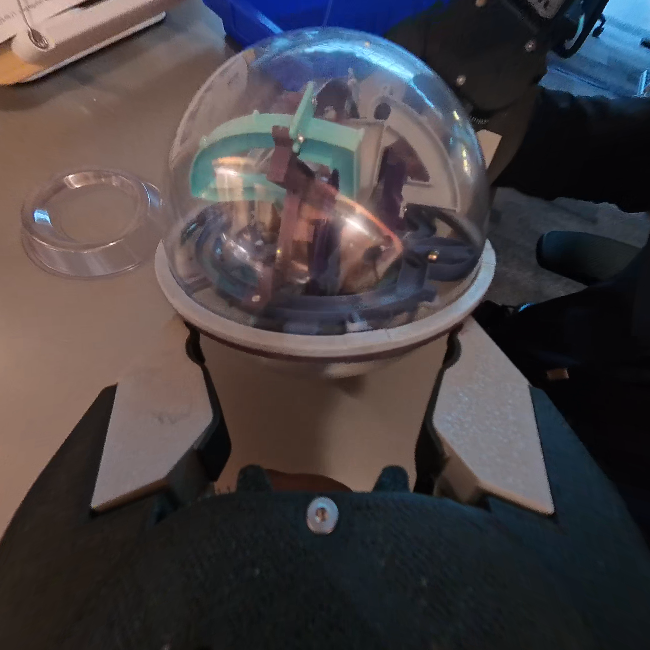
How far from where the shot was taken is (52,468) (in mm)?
61

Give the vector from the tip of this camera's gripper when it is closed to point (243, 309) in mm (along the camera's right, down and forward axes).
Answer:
(-26, 10, -63)

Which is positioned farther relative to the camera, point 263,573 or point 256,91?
point 256,91

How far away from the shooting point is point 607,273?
0.372 m

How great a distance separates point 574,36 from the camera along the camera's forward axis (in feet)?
4.382

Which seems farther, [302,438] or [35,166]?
[35,166]

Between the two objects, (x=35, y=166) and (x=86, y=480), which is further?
(x=35, y=166)

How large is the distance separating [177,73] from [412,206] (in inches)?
15.41

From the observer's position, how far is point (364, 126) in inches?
3.67

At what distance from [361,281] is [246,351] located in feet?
0.144

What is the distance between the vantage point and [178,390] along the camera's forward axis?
3.15 inches

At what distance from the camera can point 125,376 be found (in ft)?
0.278

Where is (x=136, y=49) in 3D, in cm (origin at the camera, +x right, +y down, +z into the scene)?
(-22.3, -32.6, 32.3)

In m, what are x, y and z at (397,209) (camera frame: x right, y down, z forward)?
(0.025, -0.039, 0.092)

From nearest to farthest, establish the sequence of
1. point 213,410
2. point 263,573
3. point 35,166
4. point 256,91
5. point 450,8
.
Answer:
point 263,573, point 213,410, point 256,91, point 450,8, point 35,166

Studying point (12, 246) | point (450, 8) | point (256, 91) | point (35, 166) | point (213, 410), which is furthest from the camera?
point (35, 166)

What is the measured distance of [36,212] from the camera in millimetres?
209

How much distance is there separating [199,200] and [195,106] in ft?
0.125

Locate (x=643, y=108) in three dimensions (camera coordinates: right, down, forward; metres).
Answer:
(0.303, -0.206, 0.260)

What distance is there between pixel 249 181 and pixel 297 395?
146mm

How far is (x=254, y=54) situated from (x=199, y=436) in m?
0.131

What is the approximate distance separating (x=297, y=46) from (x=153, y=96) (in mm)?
302

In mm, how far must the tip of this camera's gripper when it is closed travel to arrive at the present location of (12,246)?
256

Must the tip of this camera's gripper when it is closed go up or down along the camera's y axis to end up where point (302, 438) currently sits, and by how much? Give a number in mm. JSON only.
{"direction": "down", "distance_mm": 94}

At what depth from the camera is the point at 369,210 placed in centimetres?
9.0

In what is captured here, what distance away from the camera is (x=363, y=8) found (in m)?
0.265

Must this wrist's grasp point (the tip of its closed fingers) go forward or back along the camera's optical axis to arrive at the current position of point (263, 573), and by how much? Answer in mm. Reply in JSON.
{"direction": "back", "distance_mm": 109}
